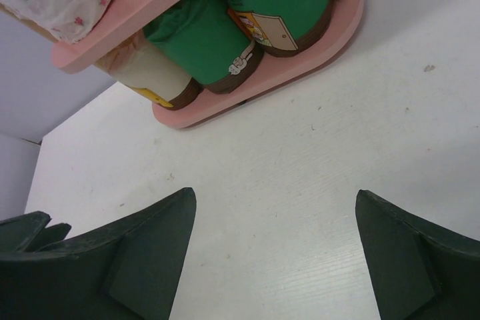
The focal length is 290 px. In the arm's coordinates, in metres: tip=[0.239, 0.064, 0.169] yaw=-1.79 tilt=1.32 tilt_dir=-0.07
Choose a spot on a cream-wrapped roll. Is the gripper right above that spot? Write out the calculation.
Cream-wrapped roll: at (136, 63)
Going straight down, the gripper lands at: (365, 237)
Offset right in the picture ≈ -0.242 m
Offset up in the picture ≈ 0.226 m
Picture right, in the arm's axes = (cos(yaw), sin(yaw)) = (cos(-1.79), sin(-1.79)) = (-0.217, -0.976)
Picture up, in the arm's axes = (-sin(yaw), cos(yaw)) = (0.976, -0.217)
Move = offset right × picture right + offset up × picture up = -0.242 × (-0.217, -0.976) + 0.226 × (0.976, -0.217) = (0.273, 0.187) m
Target = tip + move = (0.239, 0.064) + (0.273, 0.187) = (0.512, 0.251) m
Distance to move = √(0.273² + 0.187²) = 0.331 m
Lined up (within 0.02 m)? 0.331 ≥ 0.02, so no
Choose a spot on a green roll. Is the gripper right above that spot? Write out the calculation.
Green roll: at (195, 33)
Going straight down, the gripper lands at: (365, 237)
Offset right in the picture ≈ -0.139 m
Offset up in the picture ≈ 0.229 m
Picture right, in the arm's axes = (cos(yaw), sin(yaw)) = (cos(-1.79), sin(-1.79)) = (-0.217, -0.976)
Picture up, in the arm's axes = (-sin(yaw), cos(yaw)) = (0.976, -0.217)
Move = offset right × picture right + offset up × picture up = -0.139 × (-0.217, -0.976) + 0.229 × (0.976, -0.217) = (0.254, 0.086) m
Target = tip + move = (0.239, 0.064) + (0.254, 0.086) = (0.493, 0.150) m
Distance to move = √(0.254² + 0.086²) = 0.268 m
Lined up (within 0.02 m)? 0.268 ≥ 0.02, so no
